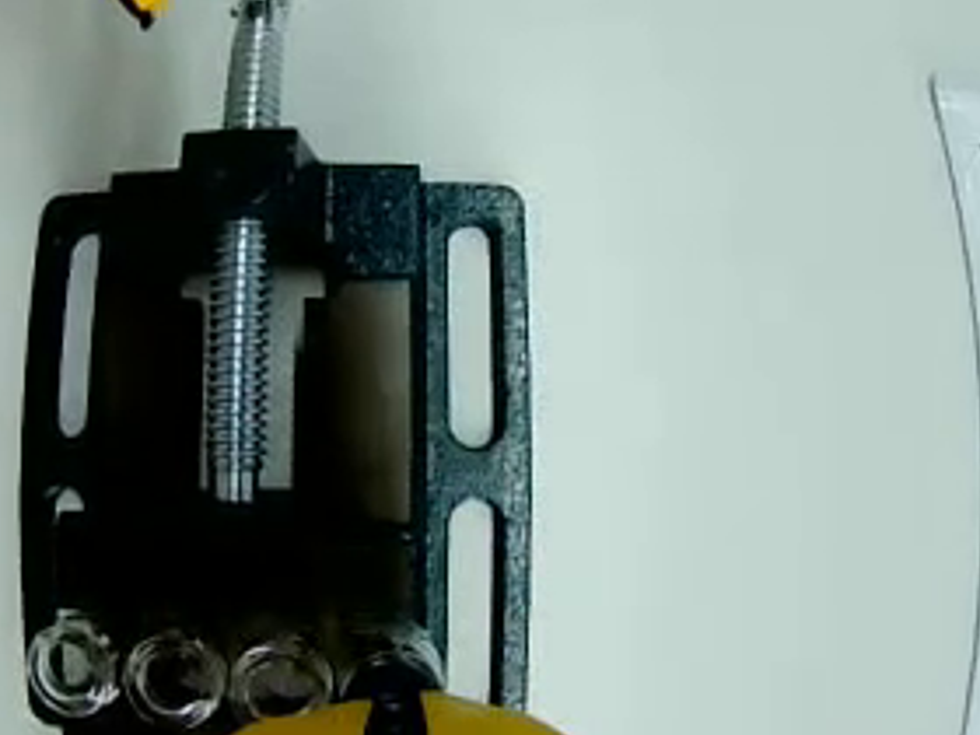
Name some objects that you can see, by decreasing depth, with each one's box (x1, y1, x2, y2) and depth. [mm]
silver metal ring: [28, 616, 119, 721]; 137 mm
silver metal ring: [122, 630, 228, 732]; 136 mm
silver metal ring: [231, 634, 336, 721]; 136 mm

